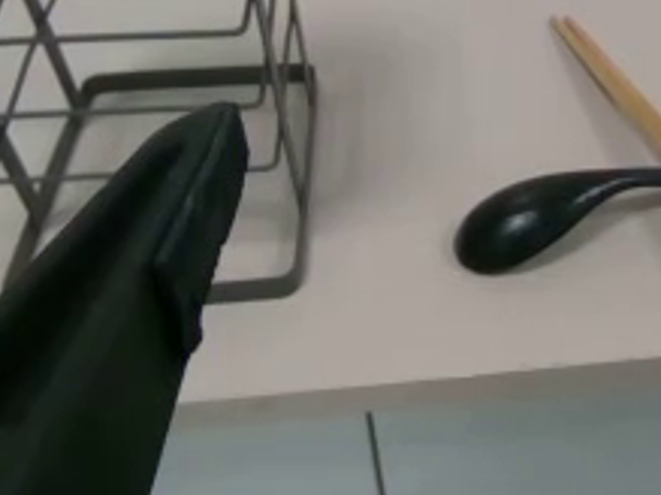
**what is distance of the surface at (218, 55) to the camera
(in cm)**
55.7 cm

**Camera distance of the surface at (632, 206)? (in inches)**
17.1 in

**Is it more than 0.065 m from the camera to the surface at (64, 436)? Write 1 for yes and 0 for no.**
1

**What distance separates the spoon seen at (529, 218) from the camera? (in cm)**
41.1 cm

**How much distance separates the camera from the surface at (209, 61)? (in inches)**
21.8 in

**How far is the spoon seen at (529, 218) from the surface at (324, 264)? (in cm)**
9.1 cm

